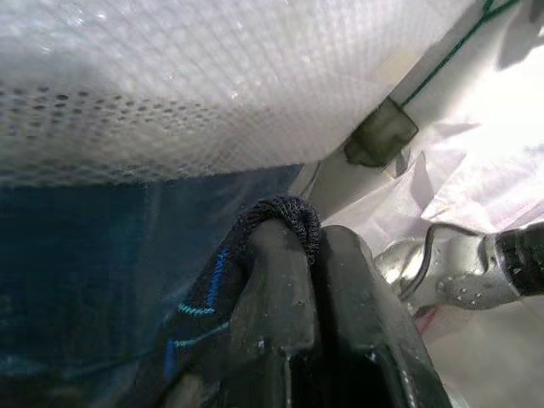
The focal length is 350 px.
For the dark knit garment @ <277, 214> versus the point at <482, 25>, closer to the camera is the dark knit garment @ <277, 214>.
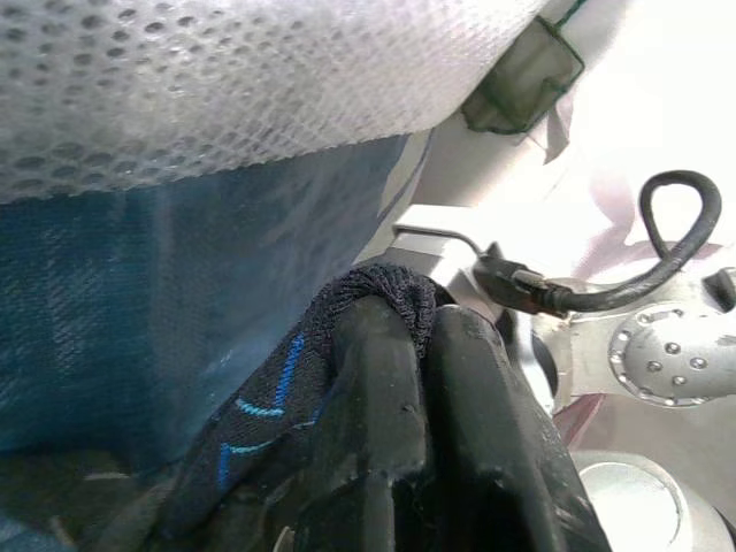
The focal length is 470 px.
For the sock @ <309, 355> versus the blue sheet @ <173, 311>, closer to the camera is the sock.
